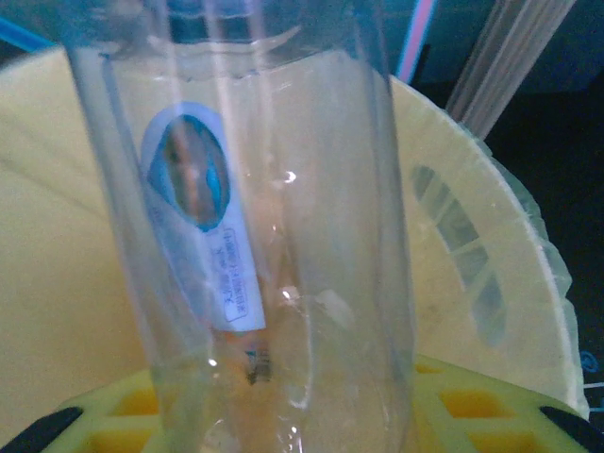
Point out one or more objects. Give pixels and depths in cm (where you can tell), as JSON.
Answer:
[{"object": "clear bottle", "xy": [264, 235]}, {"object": "pale yellow liner", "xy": [491, 246], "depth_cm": 16.2}]

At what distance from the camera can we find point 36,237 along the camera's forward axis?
0.612ft

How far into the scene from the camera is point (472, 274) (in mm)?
177

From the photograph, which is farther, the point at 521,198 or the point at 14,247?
the point at 14,247

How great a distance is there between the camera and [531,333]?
142mm

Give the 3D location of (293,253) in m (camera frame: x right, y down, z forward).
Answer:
(-0.006, 0.013, 0.216)

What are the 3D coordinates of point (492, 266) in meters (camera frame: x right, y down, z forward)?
(0.084, 0.016, 0.163)

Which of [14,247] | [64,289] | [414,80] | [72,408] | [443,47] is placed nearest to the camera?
[72,408]

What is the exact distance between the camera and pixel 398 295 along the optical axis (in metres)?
0.22

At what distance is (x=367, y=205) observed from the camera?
22.3 cm

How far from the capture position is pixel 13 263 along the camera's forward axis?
0.589 ft

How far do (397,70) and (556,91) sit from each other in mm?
130

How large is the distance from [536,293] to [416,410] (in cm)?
10.4

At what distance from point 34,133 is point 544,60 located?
0.36 metres

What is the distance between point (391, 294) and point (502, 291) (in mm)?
71

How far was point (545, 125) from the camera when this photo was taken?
0.31 metres

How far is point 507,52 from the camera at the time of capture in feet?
0.99
